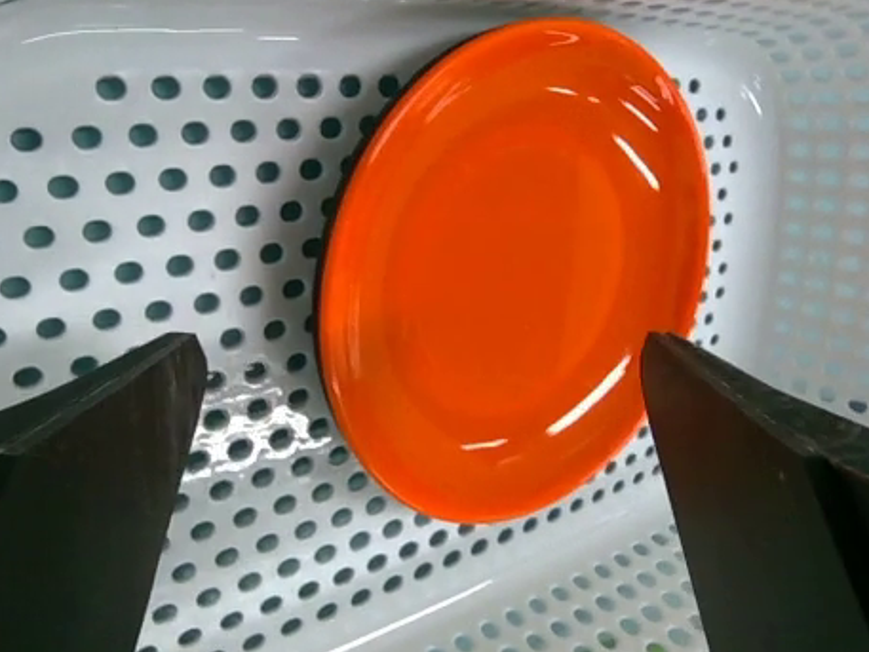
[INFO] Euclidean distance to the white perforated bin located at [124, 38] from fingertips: 0.093 m
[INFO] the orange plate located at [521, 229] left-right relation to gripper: right
